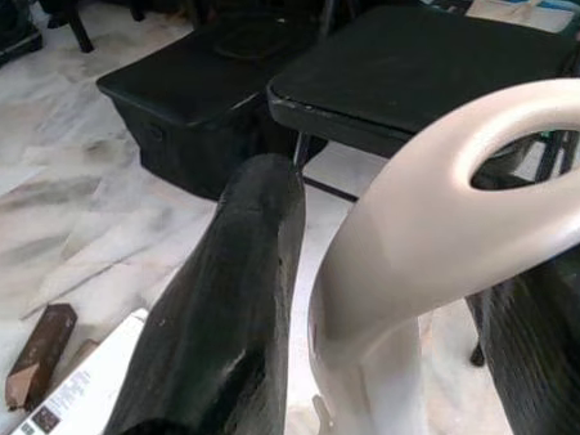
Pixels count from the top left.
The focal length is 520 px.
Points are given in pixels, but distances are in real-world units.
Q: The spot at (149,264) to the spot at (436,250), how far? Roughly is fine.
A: 43 inches
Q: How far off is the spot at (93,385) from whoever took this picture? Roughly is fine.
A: 35 inches
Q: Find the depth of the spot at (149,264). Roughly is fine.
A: 43 inches
